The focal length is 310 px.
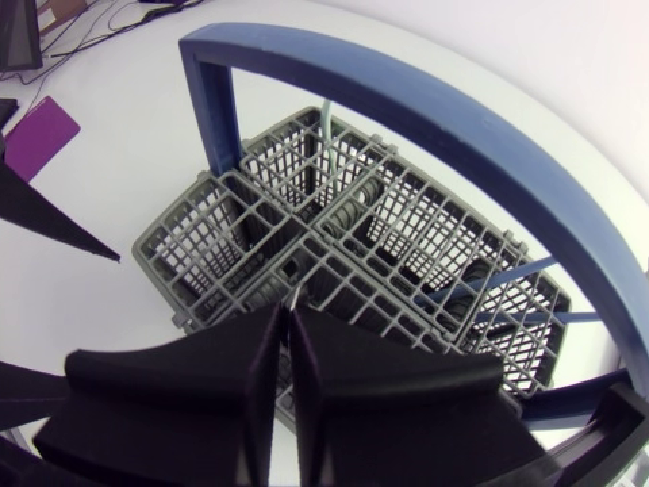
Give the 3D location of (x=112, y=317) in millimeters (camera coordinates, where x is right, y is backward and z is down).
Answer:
(-195, -233, 73)

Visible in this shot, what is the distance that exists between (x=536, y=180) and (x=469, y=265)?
107mm

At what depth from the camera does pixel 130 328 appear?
9.09 inches

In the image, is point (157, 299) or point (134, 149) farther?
point (134, 149)

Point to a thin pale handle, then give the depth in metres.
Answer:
(329, 135), 0.171 metres

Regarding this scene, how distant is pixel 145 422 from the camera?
33mm

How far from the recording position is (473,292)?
13.4 centimetres

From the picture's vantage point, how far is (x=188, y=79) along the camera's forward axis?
0.332ft

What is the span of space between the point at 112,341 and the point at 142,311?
0.143ft

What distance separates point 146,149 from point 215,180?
0.25 metres

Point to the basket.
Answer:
(411, 232)

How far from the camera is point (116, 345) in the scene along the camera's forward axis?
0.22 m

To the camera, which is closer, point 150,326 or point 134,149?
point 150,326

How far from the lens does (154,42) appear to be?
0.46 metres

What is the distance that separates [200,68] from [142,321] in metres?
0.23

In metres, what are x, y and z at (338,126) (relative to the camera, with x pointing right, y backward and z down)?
(0.010, -0.178, -0.071)

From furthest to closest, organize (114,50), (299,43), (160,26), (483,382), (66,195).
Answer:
(160,26) > (114,50) > (66,195) > (299,43) > (483,382)

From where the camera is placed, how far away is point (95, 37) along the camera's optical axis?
50.8 centimetres

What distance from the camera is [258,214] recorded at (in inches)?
5.95
